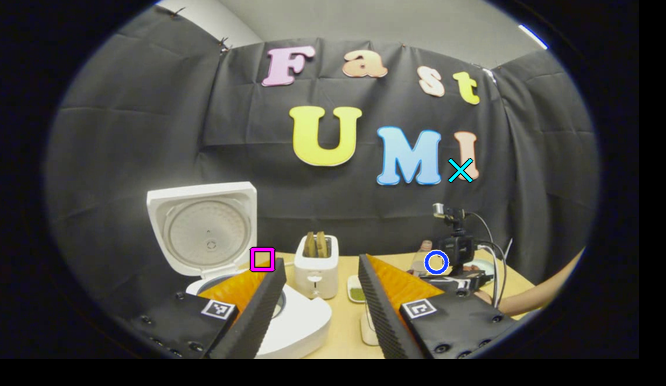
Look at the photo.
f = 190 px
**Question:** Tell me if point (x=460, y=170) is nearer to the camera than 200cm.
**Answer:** yep

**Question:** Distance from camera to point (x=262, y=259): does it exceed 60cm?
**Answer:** yep

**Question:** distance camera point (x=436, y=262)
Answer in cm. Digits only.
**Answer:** 68.2

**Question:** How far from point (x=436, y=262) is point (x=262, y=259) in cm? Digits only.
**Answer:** 85.8

